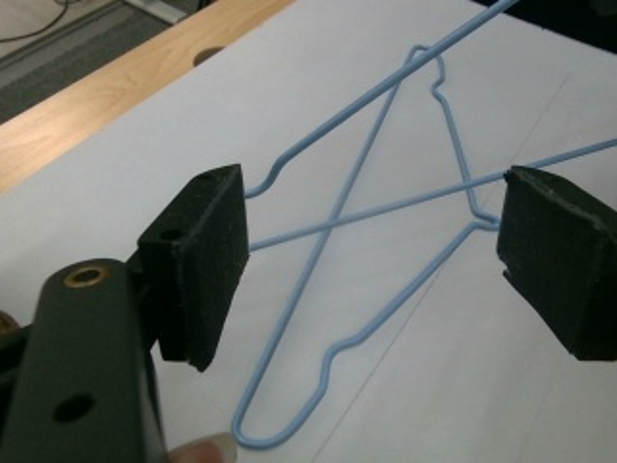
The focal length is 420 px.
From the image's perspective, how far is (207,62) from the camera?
41.6cm

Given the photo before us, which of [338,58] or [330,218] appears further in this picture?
[338,58]

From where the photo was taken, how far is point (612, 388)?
234 millimetres

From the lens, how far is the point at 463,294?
0.27 metres

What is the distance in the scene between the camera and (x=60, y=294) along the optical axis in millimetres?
73

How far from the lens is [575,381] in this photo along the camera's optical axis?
23.8cm

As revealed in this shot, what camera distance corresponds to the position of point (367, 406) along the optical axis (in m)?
0.24

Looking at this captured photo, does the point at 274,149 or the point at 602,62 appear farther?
the point at 602,62

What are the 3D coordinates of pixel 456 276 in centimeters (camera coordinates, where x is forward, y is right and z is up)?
(28.0, 10.2, -3.1)

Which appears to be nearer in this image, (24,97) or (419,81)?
(419,81)

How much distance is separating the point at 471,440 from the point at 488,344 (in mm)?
59

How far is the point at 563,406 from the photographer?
0.759ft

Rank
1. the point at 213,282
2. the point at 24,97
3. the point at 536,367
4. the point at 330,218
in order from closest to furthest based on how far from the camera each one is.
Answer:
the point at 213,282 < the point at 536,367 < the point at 330,218 < the point at 24,97

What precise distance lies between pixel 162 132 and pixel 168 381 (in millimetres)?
210

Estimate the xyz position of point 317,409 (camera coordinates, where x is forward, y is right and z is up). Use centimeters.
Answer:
(23.7, 0.5, -10.1)

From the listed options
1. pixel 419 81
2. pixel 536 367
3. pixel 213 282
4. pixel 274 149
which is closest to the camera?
pixel 213 282

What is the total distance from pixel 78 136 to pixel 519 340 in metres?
0.40

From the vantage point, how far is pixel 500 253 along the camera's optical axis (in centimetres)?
11.1

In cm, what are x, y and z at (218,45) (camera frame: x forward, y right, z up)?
(46.7, -9.8, 20.5)

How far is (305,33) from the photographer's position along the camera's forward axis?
0.44 meters

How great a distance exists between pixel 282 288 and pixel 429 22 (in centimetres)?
35.5

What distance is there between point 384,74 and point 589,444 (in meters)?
0.34

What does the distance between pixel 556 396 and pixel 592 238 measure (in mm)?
208
